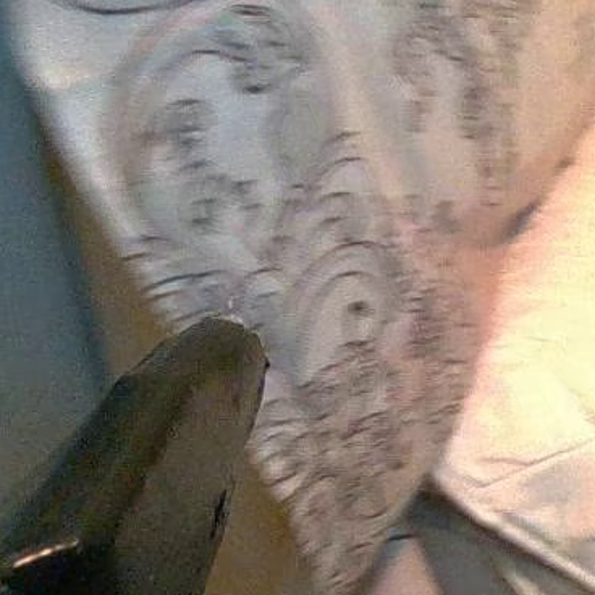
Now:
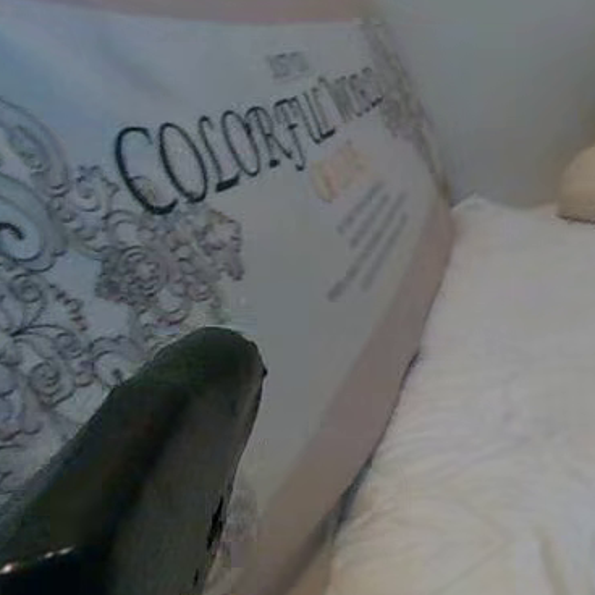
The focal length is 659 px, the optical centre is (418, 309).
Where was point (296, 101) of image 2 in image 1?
out of view
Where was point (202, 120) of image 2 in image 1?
out of view
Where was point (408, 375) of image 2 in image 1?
[573, 163]
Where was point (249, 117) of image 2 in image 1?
out of view
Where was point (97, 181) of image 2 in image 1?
out of view
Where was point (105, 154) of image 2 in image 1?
out of view
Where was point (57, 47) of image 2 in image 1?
out of view
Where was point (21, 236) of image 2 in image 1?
out of view
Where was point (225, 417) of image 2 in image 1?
on the gripper
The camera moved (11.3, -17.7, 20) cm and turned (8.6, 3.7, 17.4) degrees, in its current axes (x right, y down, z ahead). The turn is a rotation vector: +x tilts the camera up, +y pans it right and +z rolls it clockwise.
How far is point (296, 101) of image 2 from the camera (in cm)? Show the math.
Same point in image 1: out of view, so can't triangulate
Depth ≈ 66.0 cm
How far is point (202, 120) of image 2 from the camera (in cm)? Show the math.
Same point in image 1: out of view, so can't triangulate
Depth ≈ 47.5 cm
